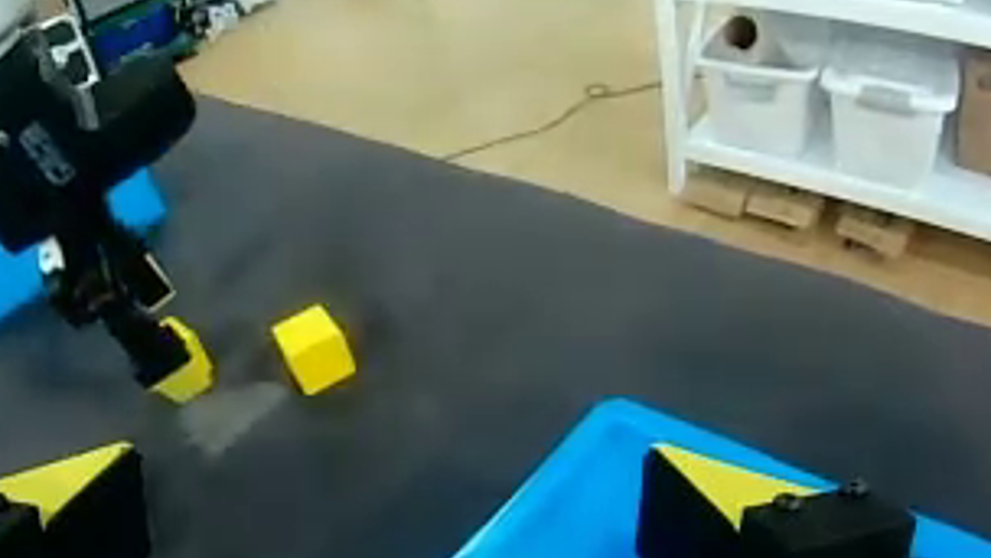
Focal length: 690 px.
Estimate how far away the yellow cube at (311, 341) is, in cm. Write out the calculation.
True size: about 4.1 cm
Edge pixels: (298, 314), (333, 384)
Size in pixels = sqrt((333 - 298)^2 + (384 - 314)^2) = 78 px
Distance from the camera = focal length * true size / size in pixels = 690 * 4.1 / 78 = 36.3 cm
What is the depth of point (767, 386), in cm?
28.2
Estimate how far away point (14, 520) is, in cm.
6.9
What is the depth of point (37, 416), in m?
0.385
